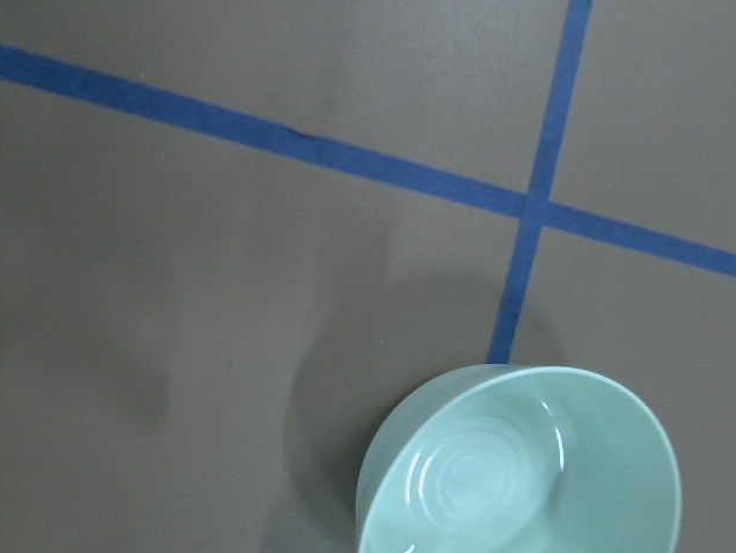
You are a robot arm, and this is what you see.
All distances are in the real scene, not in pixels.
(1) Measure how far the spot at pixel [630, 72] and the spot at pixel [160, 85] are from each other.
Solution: Roughly 18.0 centimetres in a straight line.
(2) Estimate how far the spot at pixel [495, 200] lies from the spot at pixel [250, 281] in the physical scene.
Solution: Around 9.8 centimetres, point to point.
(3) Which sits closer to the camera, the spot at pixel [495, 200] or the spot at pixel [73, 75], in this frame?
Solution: It's the spot at pixel [73, 75].
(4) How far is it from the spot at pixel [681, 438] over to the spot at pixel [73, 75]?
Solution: approx 28.4 centimetres
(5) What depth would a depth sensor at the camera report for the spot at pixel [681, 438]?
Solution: 24.9 centimetres.
